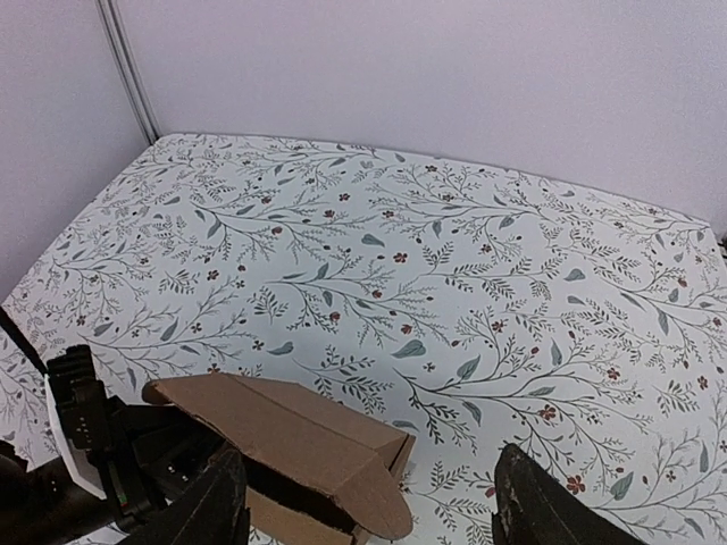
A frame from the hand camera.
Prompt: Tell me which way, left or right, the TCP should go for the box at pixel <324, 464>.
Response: Left

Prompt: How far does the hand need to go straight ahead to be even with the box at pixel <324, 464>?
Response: Approx. 41 mm

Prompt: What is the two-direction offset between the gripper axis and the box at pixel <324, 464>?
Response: 19 mm left, 53 mm down

